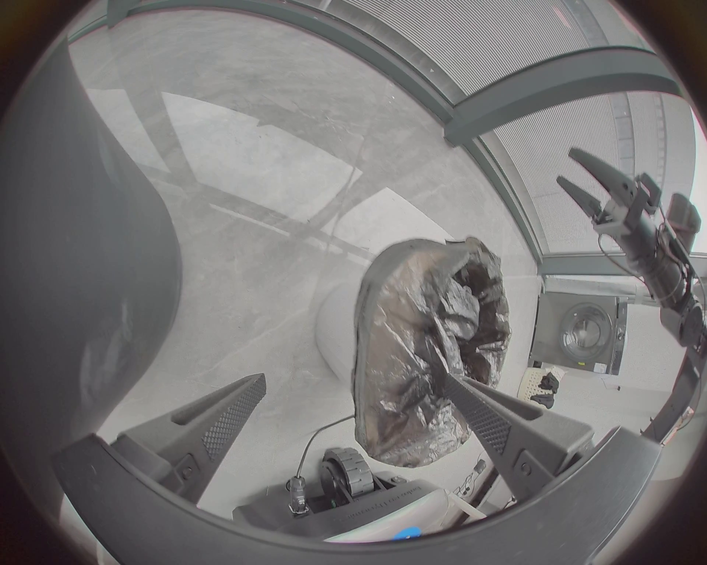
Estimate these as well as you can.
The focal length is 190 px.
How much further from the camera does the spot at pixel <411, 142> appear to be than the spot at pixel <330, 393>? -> Roughly 9.8 cm farther from the camera.
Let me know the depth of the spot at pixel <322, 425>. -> 34.9 cm or so.
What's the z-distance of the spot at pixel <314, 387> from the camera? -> Close to 34.3 cm.
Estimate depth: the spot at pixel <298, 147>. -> It's 31.2 cm away.
